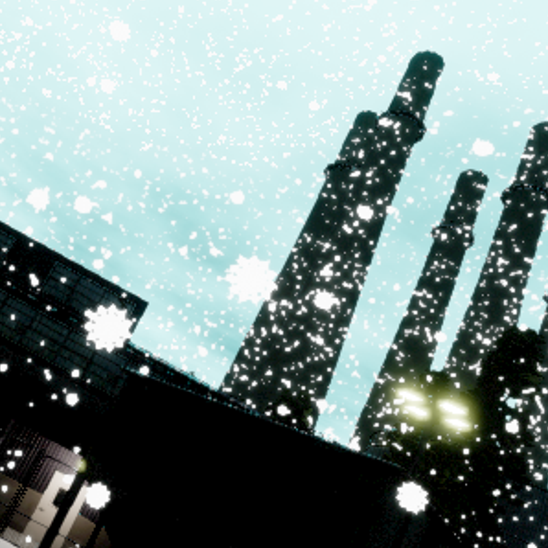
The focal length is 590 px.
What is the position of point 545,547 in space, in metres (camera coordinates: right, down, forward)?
(13.71, 14.53, 35.01)

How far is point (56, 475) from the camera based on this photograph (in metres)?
21.4

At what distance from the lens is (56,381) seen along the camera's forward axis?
20.4 m

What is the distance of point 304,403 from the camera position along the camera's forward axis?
40559mm

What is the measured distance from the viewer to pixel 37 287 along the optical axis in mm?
23831

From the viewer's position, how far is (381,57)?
6.13 m

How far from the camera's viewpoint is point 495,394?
32.8 m

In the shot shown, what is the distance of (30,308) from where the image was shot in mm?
20824

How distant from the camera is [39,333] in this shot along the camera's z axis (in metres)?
20.7

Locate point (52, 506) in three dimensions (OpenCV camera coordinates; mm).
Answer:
(-8504, 8824, 21062)

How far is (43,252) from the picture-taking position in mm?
24292
